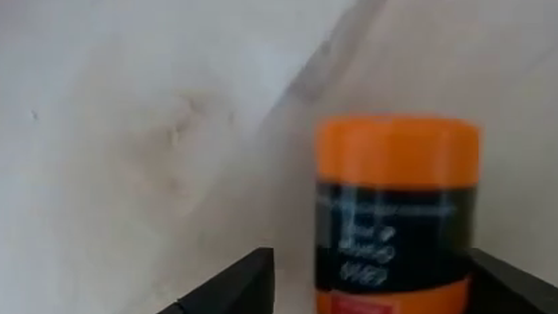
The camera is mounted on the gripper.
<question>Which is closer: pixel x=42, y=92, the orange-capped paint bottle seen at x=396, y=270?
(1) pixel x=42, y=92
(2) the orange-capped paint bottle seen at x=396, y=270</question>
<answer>2</answer>
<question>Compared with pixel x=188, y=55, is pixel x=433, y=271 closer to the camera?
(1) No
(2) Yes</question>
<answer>2</answer>
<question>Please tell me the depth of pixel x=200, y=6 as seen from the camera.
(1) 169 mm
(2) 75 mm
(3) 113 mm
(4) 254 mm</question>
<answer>3</answer>
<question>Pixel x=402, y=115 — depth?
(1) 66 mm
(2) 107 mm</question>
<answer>2</answer>
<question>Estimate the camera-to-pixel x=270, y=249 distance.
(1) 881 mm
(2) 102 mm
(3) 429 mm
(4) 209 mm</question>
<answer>2</answer>
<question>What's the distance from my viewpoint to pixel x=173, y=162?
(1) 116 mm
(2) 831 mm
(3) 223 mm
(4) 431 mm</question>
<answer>1</answer>
